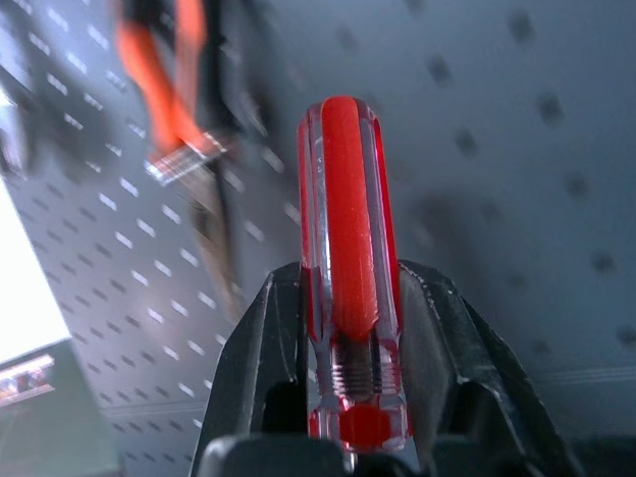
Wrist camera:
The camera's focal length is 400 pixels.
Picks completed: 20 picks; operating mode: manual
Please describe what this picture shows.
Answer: A dark gripper holds a screwdriver with a red and clear handle in front of a grey perforated panel, with a blurred orange-and-black tool in the background.
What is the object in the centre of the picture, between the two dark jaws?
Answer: It is a screwdriver with a red and transparent handle.
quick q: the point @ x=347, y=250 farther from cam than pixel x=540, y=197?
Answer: nope
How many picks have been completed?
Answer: 20 picks
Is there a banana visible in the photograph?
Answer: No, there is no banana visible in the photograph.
